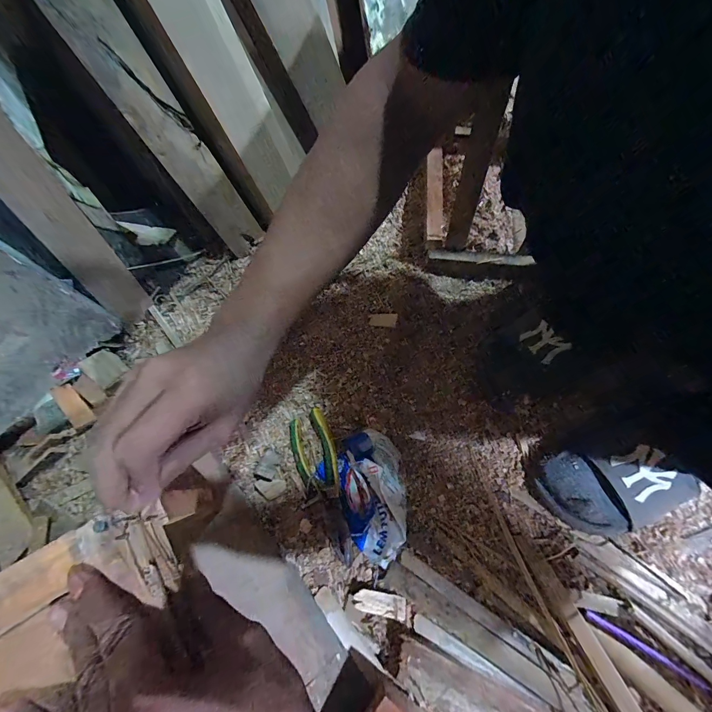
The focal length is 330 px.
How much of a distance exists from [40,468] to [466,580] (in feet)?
1.736

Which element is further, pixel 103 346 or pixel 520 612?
pixel 103 346

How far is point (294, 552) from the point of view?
37.0 centimetres

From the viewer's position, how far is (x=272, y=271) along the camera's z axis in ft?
0.864

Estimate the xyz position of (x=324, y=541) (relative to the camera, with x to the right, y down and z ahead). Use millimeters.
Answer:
(-36, 209, 374)

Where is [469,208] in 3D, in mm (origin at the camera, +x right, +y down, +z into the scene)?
(144, -187, 420)

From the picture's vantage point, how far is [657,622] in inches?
13.53

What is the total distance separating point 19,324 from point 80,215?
0.479 feet

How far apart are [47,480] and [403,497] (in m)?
0.437

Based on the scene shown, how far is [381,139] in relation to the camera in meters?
0.251

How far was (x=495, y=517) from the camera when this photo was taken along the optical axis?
385 millimetres

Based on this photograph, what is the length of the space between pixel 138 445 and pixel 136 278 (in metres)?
0.388

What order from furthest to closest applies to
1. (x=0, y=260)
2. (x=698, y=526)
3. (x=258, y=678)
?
(x=698, y=526) → (x=0, y=260) → (x=258, y=678)

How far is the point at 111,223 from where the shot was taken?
424mm

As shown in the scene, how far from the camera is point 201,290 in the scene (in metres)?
0.505

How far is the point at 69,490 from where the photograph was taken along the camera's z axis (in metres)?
0.398

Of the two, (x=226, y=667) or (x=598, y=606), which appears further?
(x=598, y=606)

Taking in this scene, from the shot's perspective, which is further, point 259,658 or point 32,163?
point 32,163

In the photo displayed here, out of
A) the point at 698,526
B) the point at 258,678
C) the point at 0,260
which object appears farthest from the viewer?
the point at 698,526

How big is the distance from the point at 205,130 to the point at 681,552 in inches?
29.35

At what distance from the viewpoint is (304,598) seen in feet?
1.166

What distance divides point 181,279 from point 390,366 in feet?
1.133

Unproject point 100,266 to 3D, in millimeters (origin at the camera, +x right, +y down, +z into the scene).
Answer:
(-336, -118, 434)
